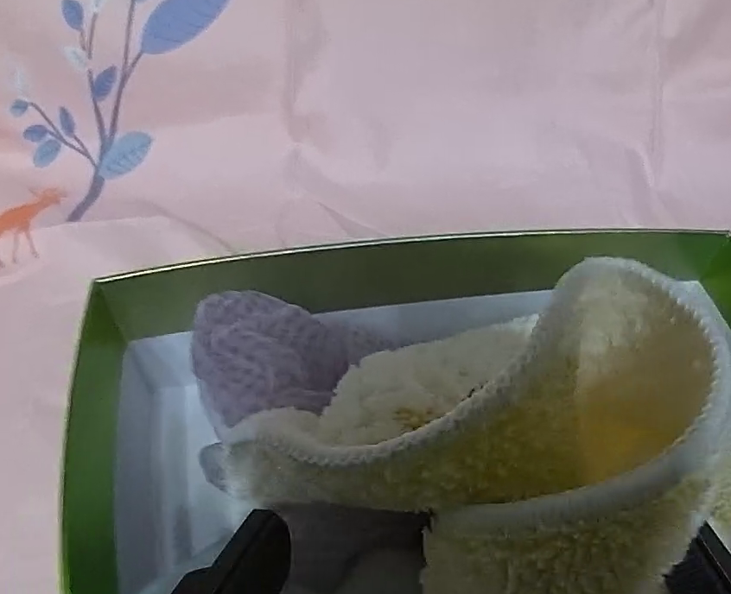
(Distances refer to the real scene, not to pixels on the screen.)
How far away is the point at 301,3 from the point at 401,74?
7.9cm

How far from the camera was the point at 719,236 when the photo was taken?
20.3cm

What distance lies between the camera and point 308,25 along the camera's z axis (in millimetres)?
296

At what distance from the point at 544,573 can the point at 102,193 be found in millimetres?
327

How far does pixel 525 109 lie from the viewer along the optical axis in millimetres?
319

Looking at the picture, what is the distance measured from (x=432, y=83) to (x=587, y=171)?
0.12 meters

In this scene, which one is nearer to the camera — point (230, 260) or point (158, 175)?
point (230, 260)

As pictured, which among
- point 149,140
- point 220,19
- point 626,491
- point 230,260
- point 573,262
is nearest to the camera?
point 626,491

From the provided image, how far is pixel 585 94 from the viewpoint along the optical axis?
0.32m

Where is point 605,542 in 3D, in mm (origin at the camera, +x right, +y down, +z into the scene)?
(36, 37, 69)

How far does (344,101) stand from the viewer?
0.31 metres

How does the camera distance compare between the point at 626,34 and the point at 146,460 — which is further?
the point at 626,34

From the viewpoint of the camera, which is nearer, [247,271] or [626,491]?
[626,491]

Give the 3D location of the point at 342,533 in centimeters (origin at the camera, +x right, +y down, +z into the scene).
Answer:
(-0.7, 5.1, 10.9)

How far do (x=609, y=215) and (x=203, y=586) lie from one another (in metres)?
0.31

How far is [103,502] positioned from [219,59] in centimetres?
26.0

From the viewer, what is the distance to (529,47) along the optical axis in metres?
0.31

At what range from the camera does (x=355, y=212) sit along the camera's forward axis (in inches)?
11.90

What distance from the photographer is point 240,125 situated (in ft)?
1.04

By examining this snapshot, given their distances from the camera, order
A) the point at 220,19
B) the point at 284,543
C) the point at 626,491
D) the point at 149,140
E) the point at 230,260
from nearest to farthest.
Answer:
the point at 626,491
the point at 284,543
the point at 230,260
the point at 220,19
the point at 149,140

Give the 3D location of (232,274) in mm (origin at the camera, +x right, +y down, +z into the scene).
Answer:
(-45, -8, 176)

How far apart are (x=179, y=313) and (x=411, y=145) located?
191 mm

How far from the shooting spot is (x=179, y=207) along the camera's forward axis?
0.995ft
